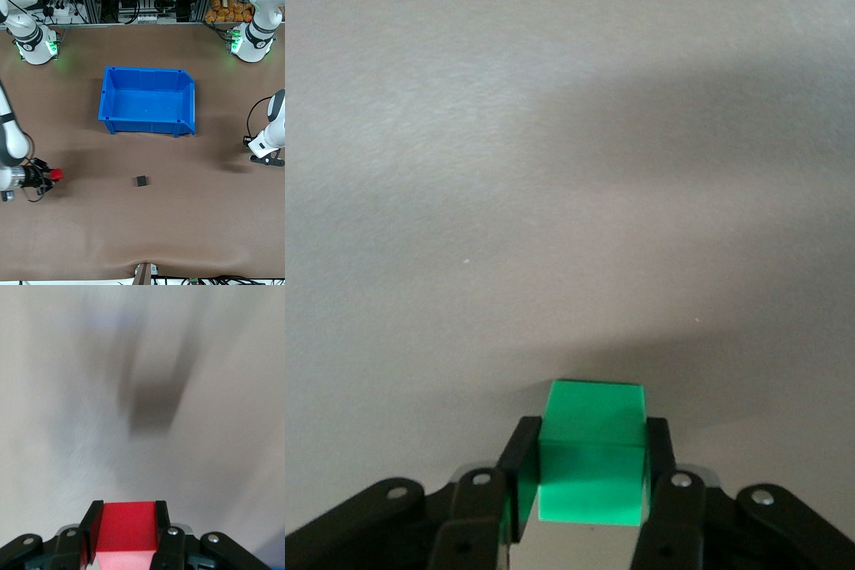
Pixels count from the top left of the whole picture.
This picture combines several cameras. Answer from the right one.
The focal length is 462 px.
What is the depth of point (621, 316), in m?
0.17
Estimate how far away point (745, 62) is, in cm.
13.9
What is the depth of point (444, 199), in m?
0.16
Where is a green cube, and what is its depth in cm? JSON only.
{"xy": [591, 457], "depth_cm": 14.9}
